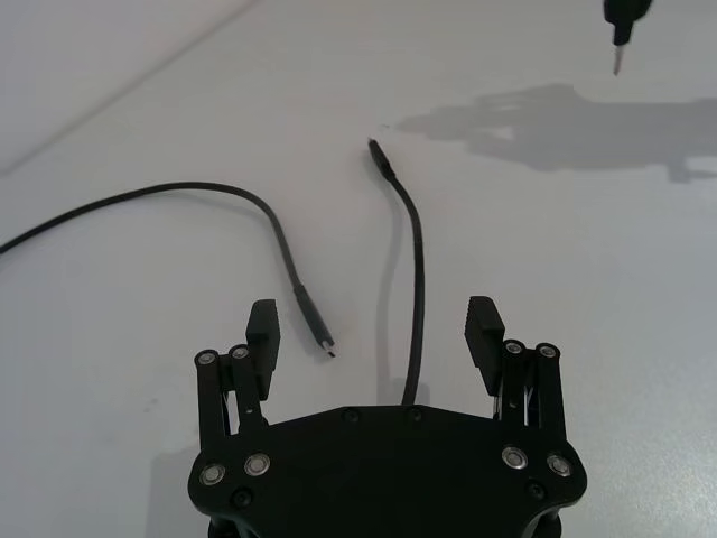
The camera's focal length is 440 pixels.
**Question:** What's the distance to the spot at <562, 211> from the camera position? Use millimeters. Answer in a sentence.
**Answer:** In camera coordinates, the spot at <562, 211> has a depth of 249mm.

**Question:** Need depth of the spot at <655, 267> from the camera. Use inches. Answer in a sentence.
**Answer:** In this image, the depth of the spot at <655, 267> is roughly 8.7in.

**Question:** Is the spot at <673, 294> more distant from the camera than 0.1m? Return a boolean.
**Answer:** True

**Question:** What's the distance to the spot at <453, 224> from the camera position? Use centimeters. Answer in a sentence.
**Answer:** The spot at <453, 224> sits 25.2cm from the camera.

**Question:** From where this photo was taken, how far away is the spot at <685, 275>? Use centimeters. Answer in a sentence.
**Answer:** The camera is separated from the spot at <685, 275> by 21.5cm.

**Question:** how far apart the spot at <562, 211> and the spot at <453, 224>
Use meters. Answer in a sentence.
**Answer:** Taking depth into account, the spot at <562, 211> and the spot at <453, 224> are 0.062m apart.

